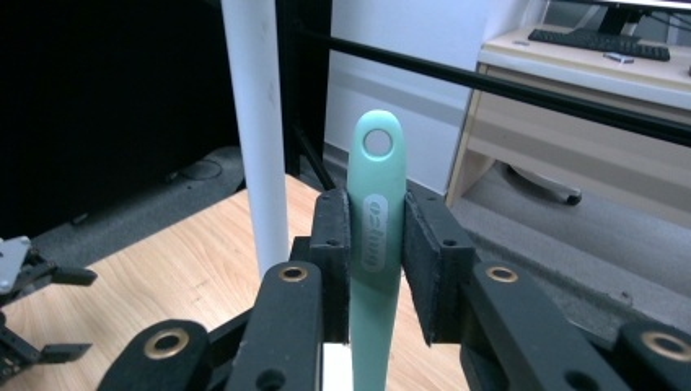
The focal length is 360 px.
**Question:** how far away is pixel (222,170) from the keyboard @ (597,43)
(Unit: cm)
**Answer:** Around 165.8 cm

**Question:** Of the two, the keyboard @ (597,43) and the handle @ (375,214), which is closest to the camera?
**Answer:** The handle

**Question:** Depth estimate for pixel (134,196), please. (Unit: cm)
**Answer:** Around 156.9 cm

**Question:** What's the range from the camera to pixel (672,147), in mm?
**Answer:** Around 1045 mm

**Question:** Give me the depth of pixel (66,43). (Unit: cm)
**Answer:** Around 105.5 cm

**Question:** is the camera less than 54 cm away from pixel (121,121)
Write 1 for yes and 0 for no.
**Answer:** 0

